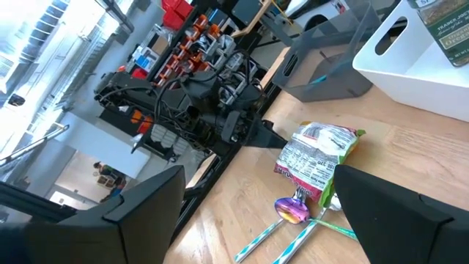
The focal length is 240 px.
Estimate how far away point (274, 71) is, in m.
0.730
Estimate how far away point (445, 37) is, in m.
0.257
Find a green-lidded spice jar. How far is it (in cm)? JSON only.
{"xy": [443, 14], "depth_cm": 24.2}
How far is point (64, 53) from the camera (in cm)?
368.7
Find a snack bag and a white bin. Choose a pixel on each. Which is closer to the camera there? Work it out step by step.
Snack bag: pixel (319, 146), depth ≈ 35.6 cm
White bin: pixel (421, 92), depth ≈ 24.4 cm
Depths: 24.4 < 35.6
Answer: white bin
